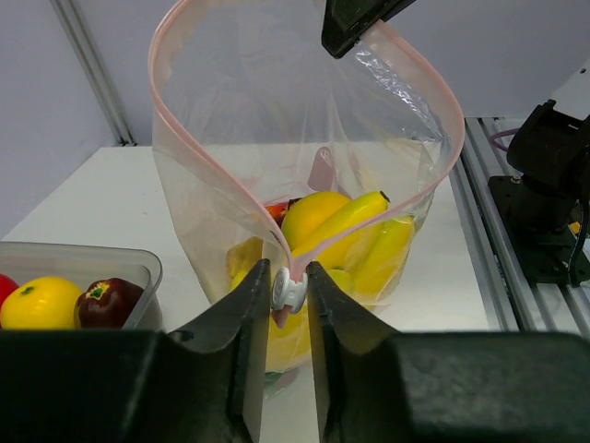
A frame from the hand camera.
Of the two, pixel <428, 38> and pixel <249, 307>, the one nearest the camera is pixel <249, 307>.
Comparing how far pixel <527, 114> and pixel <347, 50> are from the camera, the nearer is pixel <347, 50>.
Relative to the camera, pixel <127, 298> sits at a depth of 35.3 cm.
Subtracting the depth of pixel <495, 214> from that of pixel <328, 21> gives -29.1 cm.
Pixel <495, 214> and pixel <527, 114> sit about 32.8 cm from each other.
